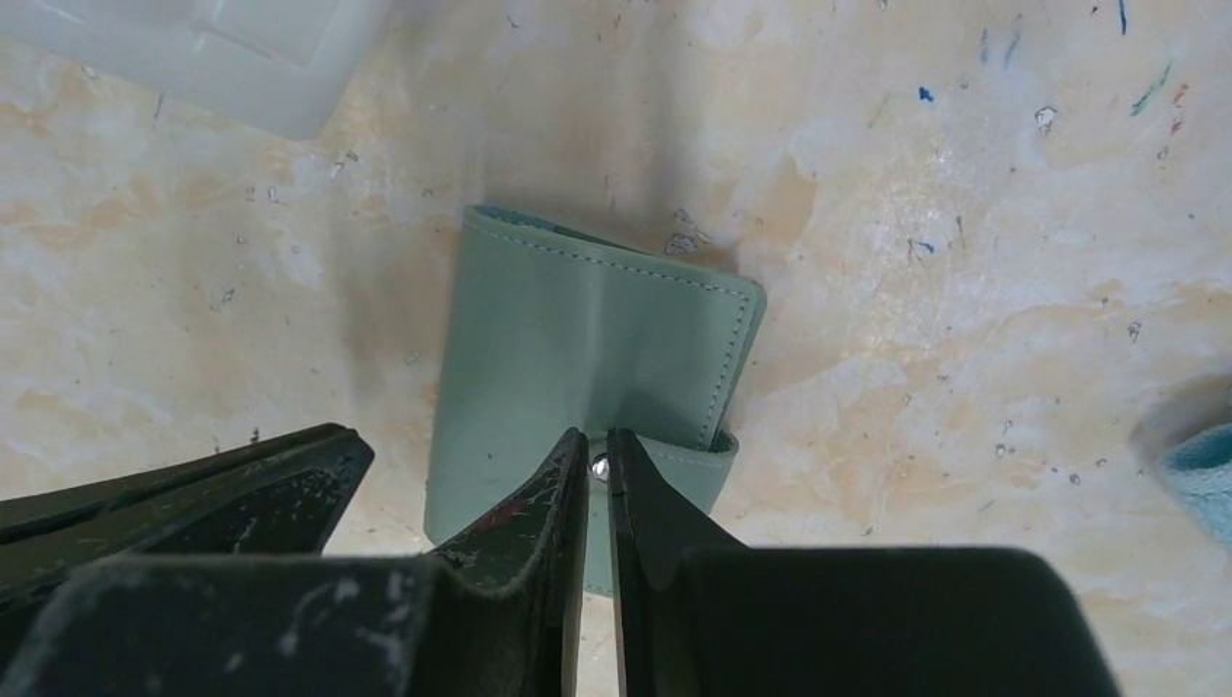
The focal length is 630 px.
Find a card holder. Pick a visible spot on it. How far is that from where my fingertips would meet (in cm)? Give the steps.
Where the fingertips would meet: at (599, 439), depth ~ 14.9 cm
Card holder: at (600, 340), depth ~ 15.3 cm
Ahead = object depth - fingertip depth = 15.3 - 14.9 = 0.4 cm
Right of the fingertips ~ 0.0 cm
Down from the fingertips ~ -2.3 cm
Total distance = sqrt(ahead**2 + right**2 + down**2) = sqrt(0.4**2 + 0.0**2 + (-2.3)**2) = 2.3 cm
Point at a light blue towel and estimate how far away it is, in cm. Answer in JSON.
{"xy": [1194, 468], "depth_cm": 14.8}
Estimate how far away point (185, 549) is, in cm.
12.8
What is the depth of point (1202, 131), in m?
0.132
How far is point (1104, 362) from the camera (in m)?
0.154
